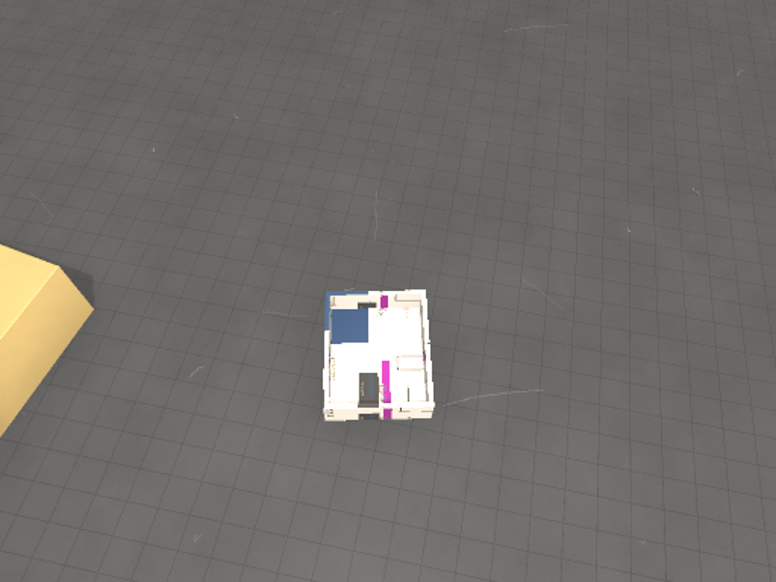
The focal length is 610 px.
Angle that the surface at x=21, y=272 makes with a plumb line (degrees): 90°
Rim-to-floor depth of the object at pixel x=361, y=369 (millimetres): 18 millimetres
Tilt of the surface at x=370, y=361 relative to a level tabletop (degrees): 0°
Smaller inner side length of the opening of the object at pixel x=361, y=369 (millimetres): 56 millimetres
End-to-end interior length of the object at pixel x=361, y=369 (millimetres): 70 millimetres
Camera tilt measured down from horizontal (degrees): 59°
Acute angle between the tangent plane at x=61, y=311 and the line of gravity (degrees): 0°
